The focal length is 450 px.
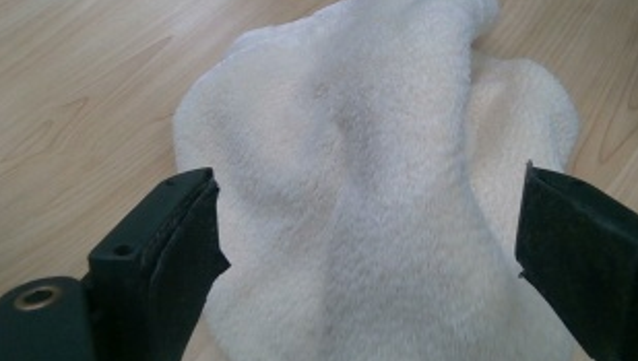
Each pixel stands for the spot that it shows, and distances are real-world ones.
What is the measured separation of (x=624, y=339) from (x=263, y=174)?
0.154 m

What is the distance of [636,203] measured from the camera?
0.791ft

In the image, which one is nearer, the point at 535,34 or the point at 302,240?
the point at 302,240

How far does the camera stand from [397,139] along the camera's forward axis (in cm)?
16.3

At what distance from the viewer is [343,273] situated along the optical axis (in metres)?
0.167

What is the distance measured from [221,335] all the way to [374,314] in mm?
76

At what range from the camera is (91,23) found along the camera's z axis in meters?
0.321

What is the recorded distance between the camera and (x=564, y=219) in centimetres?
8.3

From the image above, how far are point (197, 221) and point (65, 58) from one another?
0.279 meters

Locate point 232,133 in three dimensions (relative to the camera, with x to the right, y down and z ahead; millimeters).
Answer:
(-42, -23, 219)

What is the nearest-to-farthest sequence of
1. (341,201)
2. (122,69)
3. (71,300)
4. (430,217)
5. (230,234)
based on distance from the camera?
(71,300) → (430,217) → (341,201) → (230,234) → (122,69)

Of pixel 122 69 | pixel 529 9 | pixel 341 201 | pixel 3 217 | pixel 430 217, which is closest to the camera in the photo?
pixel 430 217

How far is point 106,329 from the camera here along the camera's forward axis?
0.068 metres

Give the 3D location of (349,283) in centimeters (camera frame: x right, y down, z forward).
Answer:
(1.1, 3.8, 16.5)

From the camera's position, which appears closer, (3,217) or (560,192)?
(560,192)

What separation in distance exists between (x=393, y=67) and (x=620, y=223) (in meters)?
0.115

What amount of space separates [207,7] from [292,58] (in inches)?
5.35

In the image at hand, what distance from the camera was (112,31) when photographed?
1.039ft

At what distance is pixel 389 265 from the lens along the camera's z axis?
15.6 centimetres

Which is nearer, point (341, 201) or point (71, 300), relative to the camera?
point (71, 300)

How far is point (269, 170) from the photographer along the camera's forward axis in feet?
0.659

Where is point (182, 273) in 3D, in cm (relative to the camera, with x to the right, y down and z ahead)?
(-2.4, 1.7, 8.0)

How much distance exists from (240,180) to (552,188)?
14.8cm
